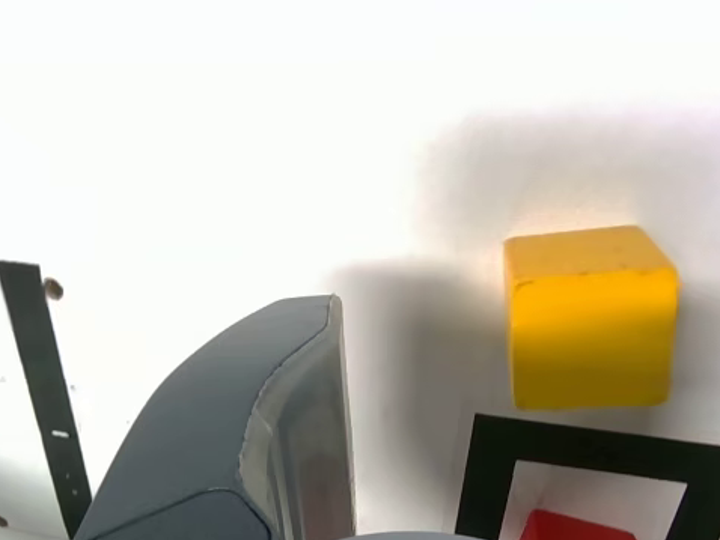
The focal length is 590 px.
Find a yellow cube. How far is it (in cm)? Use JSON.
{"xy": [591, 294], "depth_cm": 15.0}
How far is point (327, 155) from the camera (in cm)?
18.6
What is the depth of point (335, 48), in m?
0.17
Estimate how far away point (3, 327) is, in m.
0.24
